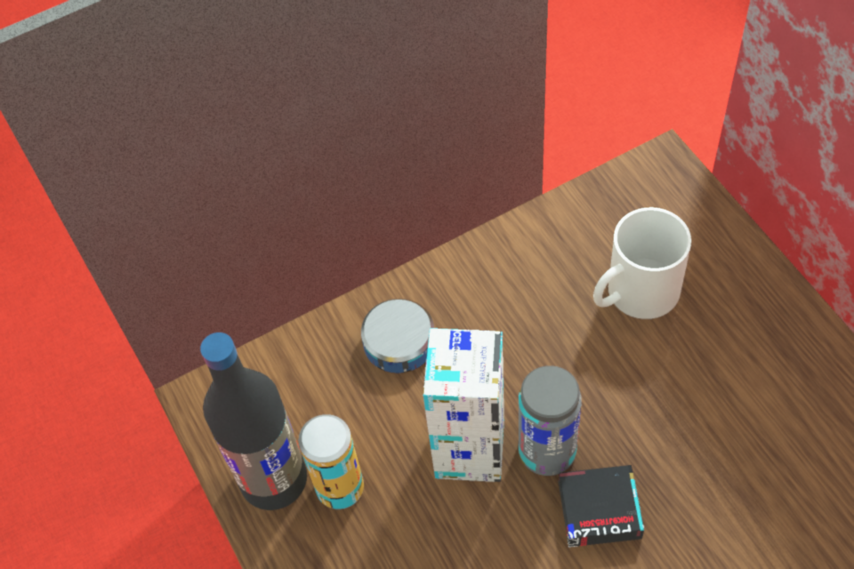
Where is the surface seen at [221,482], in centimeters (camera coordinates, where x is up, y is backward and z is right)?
(-22.0, -136.2, -22.8)

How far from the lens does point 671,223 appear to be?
1.398 meters

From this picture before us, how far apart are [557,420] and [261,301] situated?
2.842ft

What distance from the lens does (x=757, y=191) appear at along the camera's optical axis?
5.470 feet

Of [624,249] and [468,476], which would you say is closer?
[468,476]

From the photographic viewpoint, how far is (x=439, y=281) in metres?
1.483

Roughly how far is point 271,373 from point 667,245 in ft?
1.599

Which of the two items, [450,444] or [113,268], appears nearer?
[450,444]

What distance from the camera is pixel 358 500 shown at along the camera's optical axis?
1336 mm

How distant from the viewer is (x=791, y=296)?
1.441m

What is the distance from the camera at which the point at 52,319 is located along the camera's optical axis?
102.29 inches

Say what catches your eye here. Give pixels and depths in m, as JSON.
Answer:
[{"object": "box", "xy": [465, 404], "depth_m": 1.183}, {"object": "can", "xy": [397, 335], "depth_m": 1.406}]

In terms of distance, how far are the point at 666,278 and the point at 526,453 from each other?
0.254 meters

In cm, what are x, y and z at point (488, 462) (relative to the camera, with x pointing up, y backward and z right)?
(-18.9, -129.8, 6.6)

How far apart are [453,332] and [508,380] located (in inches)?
8.57

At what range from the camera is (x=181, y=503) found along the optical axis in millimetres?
2357

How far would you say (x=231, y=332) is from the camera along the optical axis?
79.10 inches

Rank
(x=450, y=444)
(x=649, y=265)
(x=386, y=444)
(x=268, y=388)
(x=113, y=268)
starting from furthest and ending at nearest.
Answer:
(x=113, y=268) > (x=649, y=265) > (x=386, y=444) > (x=450, y=444) > (x=268, y=388)
